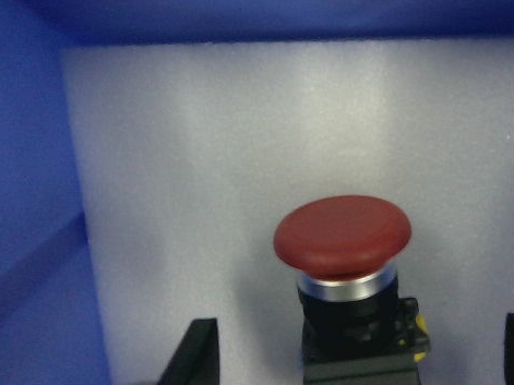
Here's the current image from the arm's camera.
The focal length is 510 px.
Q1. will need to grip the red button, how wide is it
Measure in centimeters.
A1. 3.9

